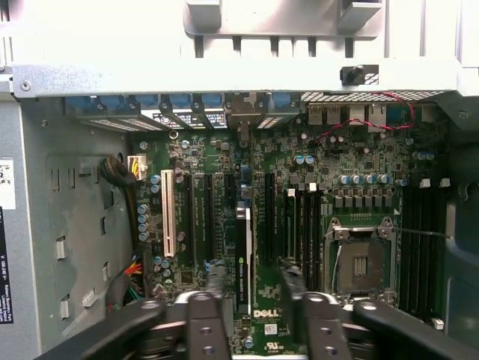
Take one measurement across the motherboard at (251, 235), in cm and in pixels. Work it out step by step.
Real size ≈ 26.7 cm
Edge pixels: (147, 246), (402, 220)
Size in pixels = √((402 - 147)² + (246 - 220)²) = 256 px
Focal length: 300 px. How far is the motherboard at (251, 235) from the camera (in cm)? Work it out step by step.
Distance = focal length · real size / size in pixels = 300 · 26.7 / 256 = 31.3 cm
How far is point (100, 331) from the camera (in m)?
0.08
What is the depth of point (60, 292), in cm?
18.2
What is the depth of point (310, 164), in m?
0.30
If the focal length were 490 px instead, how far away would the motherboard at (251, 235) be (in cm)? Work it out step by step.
Distance = focal length · real size / size in pixels = 490 · 26.7 / 256 = 51.1 cm
